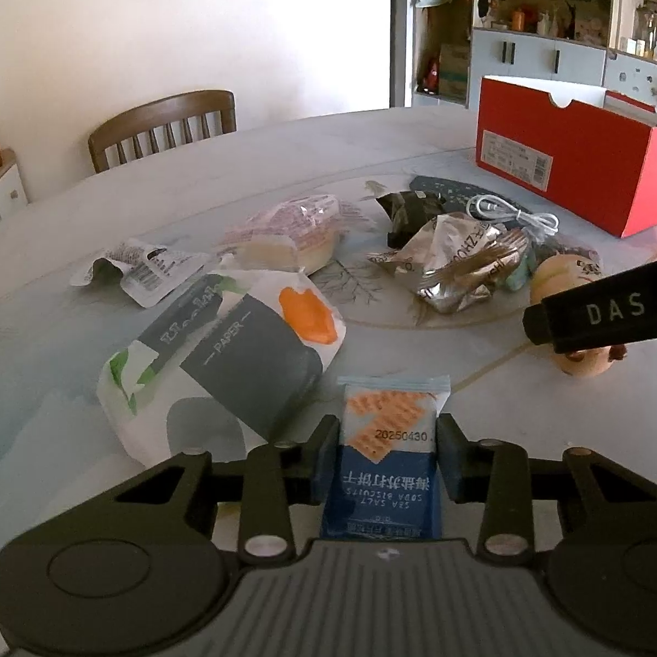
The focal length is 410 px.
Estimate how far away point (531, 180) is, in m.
0.373
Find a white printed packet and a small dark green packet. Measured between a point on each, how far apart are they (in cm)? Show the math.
White printed packet: at (151, 269), depth ≈ 23.2 cm
Small dark green packet: at (410, 210), depth ≈ 26.9 cm
Gap in the image plane ≈ 17.3 cm
Depth gap = 26.9 − 23.2 = 3.7 cm
Distance = √(gap in the image plane² + depth gap²) = √(17.3² + 3.7²) = 17.7 cm
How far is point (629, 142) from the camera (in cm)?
26.5
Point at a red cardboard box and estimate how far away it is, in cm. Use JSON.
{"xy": [589, 148], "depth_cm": 30.2}
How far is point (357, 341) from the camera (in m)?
0.204
